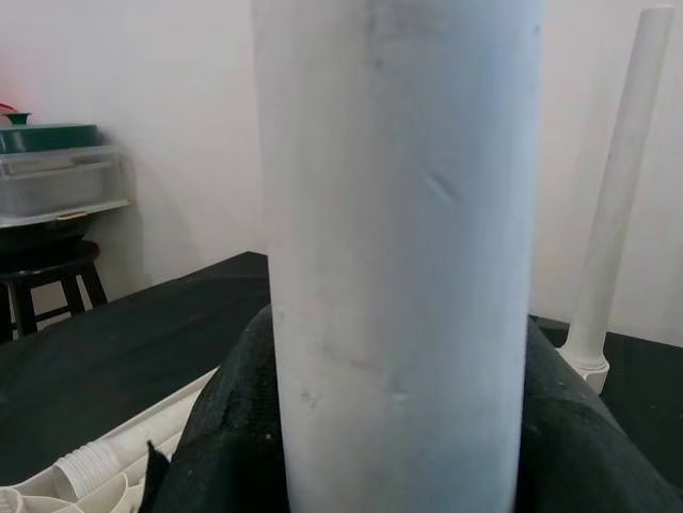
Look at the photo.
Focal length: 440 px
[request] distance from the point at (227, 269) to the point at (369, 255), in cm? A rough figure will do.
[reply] 76 cm.
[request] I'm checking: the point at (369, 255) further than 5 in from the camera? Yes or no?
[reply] No.
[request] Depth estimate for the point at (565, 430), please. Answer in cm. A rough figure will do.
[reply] 6 cm.
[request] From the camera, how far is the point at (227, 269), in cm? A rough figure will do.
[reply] 79 cm.
